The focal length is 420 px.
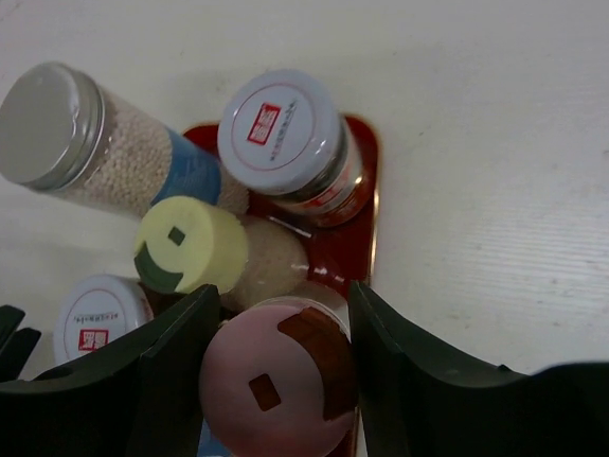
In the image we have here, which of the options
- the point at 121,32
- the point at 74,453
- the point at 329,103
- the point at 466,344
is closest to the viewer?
the point at 74,453

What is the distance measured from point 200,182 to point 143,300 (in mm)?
77

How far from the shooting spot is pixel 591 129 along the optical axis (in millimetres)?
242

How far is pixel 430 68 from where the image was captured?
11.21 inches

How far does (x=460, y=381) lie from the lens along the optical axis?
0.203 feet

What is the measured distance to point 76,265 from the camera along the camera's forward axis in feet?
1.188

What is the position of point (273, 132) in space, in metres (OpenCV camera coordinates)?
(-0.015, -0.046, 0.202)

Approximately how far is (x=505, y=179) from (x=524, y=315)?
0.081m

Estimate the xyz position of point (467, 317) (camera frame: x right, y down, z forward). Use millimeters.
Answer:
(96, 52, 244)

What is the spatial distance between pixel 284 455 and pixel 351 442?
15.6 centimetres

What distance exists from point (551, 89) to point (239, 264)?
214 millimetres

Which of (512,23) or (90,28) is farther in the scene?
(90,28)

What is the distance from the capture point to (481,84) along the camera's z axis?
27.0 centimetres

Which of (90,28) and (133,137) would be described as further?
(90,28)

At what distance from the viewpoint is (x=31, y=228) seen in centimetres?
39.3

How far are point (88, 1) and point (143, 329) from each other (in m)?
0.466

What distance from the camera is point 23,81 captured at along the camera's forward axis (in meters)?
0.190

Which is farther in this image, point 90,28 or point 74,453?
point 90,28

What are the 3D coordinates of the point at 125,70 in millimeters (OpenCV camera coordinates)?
(-169, -149, 392)

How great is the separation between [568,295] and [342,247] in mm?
132

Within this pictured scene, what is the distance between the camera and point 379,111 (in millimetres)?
291

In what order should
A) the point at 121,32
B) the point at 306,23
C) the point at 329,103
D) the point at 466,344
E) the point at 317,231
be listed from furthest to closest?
the point at 121,32, the point at 306,23, the point at 317,231, the point at 466,344, the point at 329,103

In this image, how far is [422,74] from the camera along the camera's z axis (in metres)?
0.286
